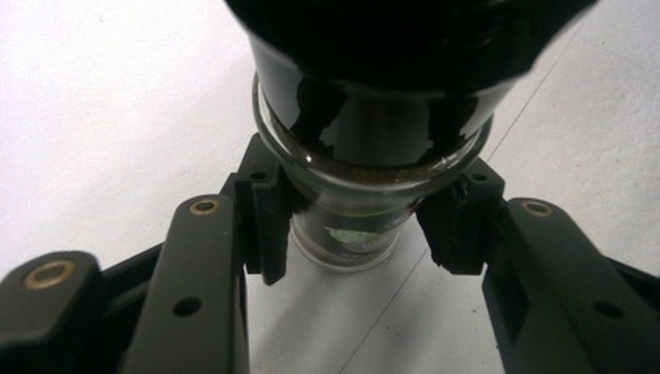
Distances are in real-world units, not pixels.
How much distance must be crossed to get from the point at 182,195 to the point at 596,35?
21.8 cm

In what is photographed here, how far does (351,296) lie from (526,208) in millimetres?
72

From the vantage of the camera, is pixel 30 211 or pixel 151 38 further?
pixel 151 38

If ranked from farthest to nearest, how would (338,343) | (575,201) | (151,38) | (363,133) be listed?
(151,38)
(575,201)
(338,343)
(363,133)

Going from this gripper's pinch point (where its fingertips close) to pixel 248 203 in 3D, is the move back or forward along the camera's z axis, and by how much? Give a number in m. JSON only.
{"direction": "back", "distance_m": 0.034}

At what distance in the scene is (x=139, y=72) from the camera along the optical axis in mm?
159

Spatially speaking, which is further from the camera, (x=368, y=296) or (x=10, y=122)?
(x=10, y=122)

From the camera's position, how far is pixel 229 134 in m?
0.147

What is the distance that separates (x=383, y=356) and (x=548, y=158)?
0.107 meters

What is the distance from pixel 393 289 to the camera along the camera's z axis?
12.2 cm

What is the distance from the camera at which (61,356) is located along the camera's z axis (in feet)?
0.147

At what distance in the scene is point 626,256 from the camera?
12.8 cm

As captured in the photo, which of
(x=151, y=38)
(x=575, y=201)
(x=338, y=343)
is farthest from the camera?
(x=151, y=38)

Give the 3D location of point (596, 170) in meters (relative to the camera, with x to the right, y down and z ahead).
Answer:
(0.113, -0.007, 0.142)

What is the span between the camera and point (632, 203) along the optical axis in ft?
0.448

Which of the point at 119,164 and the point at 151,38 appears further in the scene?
the point at 151,38

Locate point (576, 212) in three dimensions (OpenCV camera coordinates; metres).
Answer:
(0.099, 0.010, 0.135)

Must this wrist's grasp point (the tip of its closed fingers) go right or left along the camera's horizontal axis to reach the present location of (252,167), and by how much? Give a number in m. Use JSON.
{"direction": "left", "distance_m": 0.022}

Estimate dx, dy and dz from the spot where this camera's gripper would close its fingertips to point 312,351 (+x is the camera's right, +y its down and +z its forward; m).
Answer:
(-0.011, 0.060, 0.006)

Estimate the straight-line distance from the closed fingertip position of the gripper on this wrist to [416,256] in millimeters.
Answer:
46

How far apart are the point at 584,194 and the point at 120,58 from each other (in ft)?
0.714

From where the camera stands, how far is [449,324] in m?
0.118

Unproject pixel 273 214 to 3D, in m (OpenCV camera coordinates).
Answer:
(-0.012, 0.006, 0.073)

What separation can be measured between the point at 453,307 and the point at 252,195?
87 millimetres

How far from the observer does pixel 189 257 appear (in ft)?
0.179

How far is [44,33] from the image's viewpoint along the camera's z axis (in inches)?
6.57

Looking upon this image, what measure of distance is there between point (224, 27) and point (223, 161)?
7.8cm
